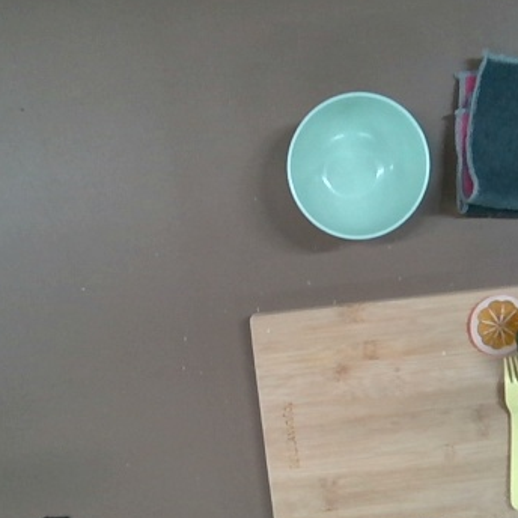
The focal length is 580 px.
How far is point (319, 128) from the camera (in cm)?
50.2
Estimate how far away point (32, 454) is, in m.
0.579
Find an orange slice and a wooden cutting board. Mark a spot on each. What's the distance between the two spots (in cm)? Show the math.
Orange slice: at (497, 319), depth ≈ 54.6 cm
Wooden cutting board: at (386, 419), depth ≈ 56.5 cm
Difference across the image ≈ 14.0 cm
Depth difference = 56.5 - 54.6 = 1.9 cm
Total distance = √(difference across the image² + depth difference²) = √(14.0² + 1.9²) = 14.1 cm
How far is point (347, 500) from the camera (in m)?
0.580
